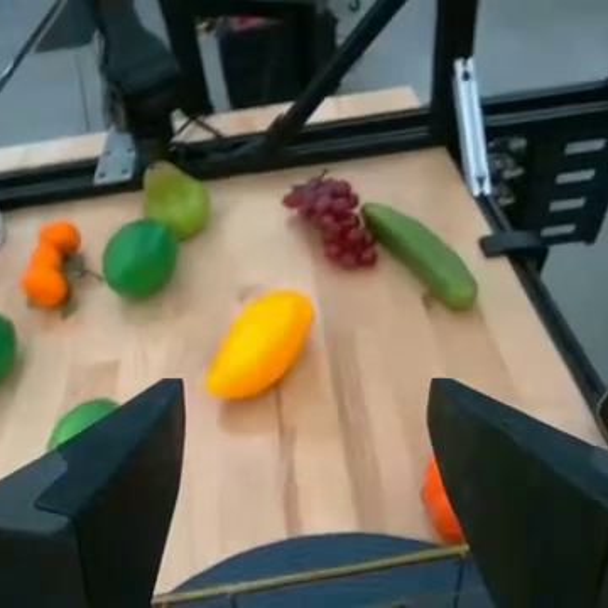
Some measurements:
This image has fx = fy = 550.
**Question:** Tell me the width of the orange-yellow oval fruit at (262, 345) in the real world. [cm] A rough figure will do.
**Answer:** 6

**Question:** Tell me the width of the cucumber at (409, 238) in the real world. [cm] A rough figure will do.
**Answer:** 4

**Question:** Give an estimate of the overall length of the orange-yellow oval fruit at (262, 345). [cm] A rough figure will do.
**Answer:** 10

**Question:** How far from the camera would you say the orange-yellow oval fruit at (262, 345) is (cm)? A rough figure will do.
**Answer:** 43

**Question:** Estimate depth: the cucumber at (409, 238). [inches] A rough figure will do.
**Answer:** 20

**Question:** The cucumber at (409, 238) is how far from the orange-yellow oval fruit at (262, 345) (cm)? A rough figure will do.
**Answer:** 19

